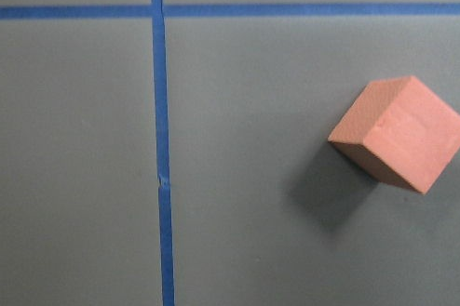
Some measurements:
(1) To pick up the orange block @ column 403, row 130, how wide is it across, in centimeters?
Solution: 8.3 centimeters.
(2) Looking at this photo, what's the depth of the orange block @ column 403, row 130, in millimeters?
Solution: 302 millimeters.
